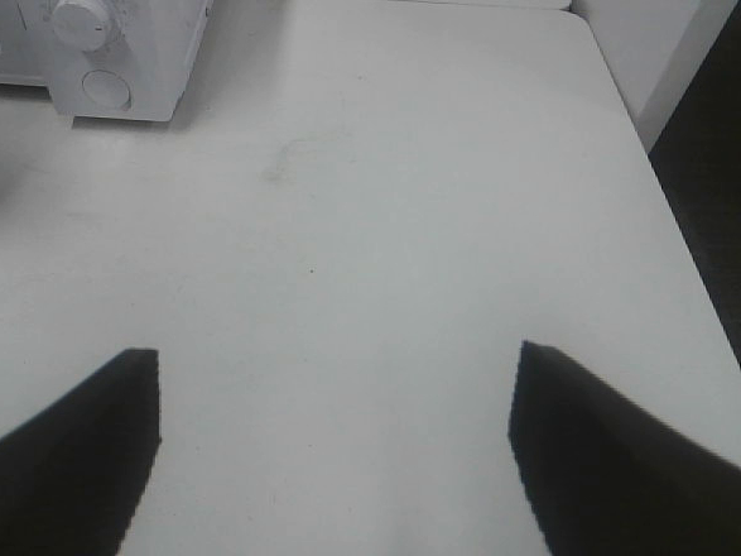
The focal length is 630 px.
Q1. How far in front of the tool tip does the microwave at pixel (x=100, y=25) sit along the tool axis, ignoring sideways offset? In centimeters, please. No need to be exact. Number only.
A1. 36

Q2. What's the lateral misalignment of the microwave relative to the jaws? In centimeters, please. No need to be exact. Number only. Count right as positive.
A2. -15

